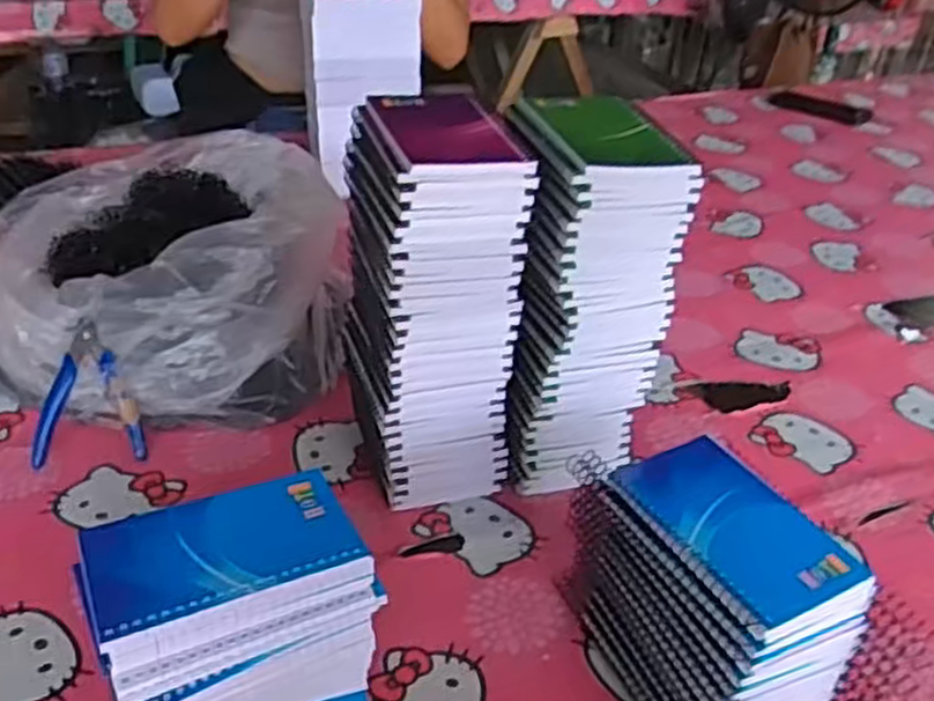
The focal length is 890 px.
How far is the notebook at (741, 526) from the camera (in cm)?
50.7
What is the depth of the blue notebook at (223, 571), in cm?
46.0
